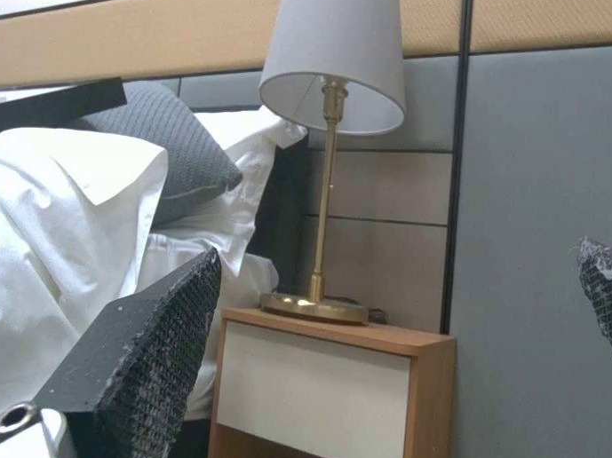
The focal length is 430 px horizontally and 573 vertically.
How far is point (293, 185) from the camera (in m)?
1.07
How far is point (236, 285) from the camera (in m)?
0.86
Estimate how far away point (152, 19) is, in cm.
138.5
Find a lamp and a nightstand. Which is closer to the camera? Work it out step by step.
Lamp: pixel (332, 46), depth ≈ 82.9 cm
Nightstand: pixel (326, 427), depth ≈ 69.9 cm
Comparison: 69.9 < 82.9
Answer: nightstand
